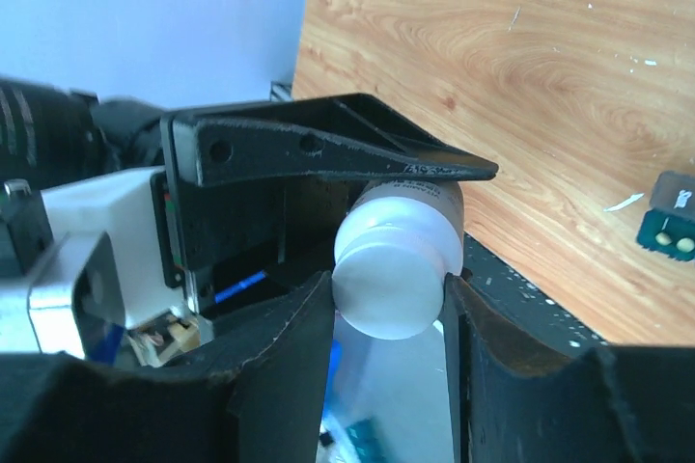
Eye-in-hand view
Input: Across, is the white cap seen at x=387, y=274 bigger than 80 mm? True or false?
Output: False.
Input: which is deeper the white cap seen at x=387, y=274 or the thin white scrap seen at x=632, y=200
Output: The thin white scrap is deeper.
